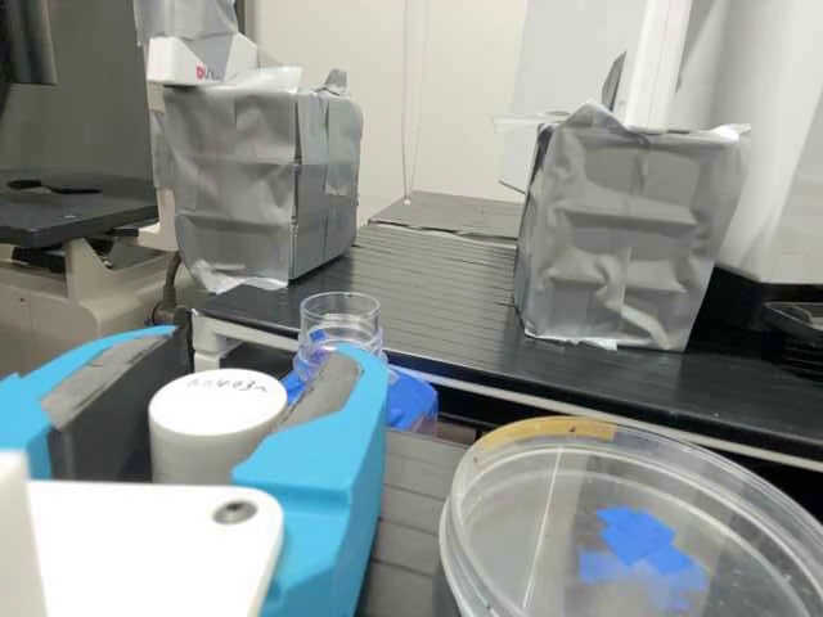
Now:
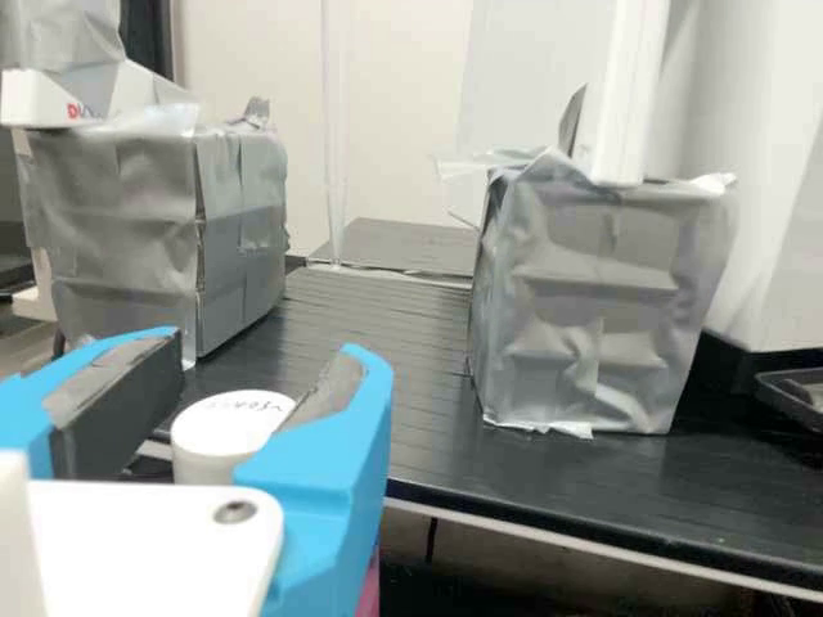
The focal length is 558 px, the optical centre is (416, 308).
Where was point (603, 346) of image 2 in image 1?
[630, 272]
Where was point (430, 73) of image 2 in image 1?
[484, 58]
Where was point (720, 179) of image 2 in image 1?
[736, 128]
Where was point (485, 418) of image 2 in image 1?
[526, 332]
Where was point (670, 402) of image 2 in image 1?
[686, 323]
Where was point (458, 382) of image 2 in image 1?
[504, 309]
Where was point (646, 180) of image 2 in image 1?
[671, 130]
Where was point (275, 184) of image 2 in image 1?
[353, 142]
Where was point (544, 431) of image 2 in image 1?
[576, 343]
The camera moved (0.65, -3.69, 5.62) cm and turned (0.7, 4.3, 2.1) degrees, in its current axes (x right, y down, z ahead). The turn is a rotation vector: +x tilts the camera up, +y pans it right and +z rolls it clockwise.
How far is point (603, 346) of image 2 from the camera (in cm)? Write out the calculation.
Match in image 1: (630, 272)
Lens distortion: small
Without the rotation = (630, 272) rotated by (-0.7, -4.3, -2.1) degrees = (582, 273)
Disparity in y = 273 - 346 = -73 px
Pixels from centre = 273 - 308 = -35 px
Depth = (focal length * move down - pixels from centre * move ahead) / disparity = (558 * (-3.69) - (-35) * 5.62) / (-73) = (-2059.02 - (-196.7)) / (-73) = -1862.32 / (-73) = 25.5 cm
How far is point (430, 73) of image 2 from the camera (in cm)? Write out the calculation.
Match in image 1: (484, 58)
Lens distortion: small
Without the rotation = (484, 58) rotated by (-0.7, -4.3, -2.1) degrees = (433, 66)
Disparity in y = 66 - 73 = -7 px, too small to triangulate
Depth: about 101.0 cm
